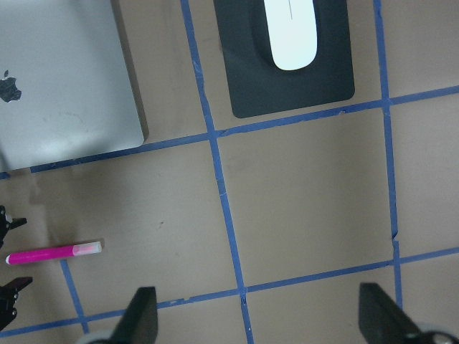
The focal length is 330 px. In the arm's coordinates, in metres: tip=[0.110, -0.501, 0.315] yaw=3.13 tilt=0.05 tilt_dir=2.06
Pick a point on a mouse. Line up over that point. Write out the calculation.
Mouse: pixel (290, 18)
Where the gripper would land: (234, 179)
Offset right in the picture ≈ 0.074 m
Offset up in the picture ≈ 0.207 m
Picture right, in the arm's axes = (cos(yaw), sin(yaw)) = (cos(3.13), sin(3.13)) = (-1.000, 0.012)
Picture up, in the arm's axes = (-sin(yaw), cos(yaw)) = (-0.012, -1.000)
Move = offset right × picture right + offset up × picture up = 0.074 × (-1.000, 0.012) + 0.207 × (-0.012, -1.000) = (-0.076, -0.206) m
Target = tip + move = (0.110, -0.501) + (-0.076, -0.206) = (0.034, -0.707) m
Distance to move = √((-0.076)² + (-0.206)²) = 0.220 m
Lined up before moving (within 0.02 m)? 0.220 ≥ 0.02, so no
